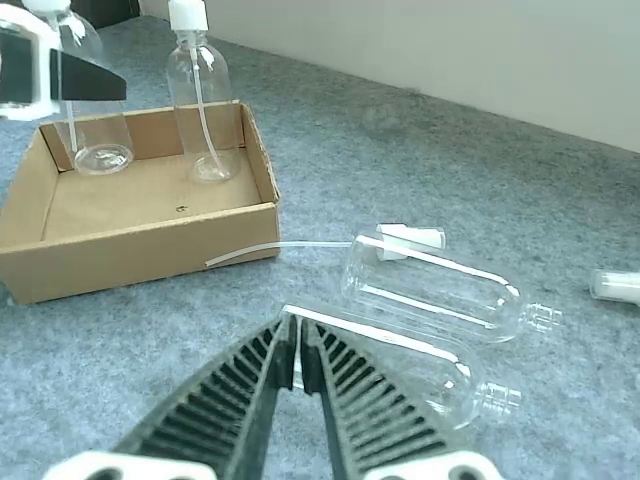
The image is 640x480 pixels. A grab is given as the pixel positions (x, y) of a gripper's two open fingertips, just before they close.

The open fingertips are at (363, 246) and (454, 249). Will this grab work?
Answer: Yes

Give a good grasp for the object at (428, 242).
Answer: [[380, 221], [434, 281]]

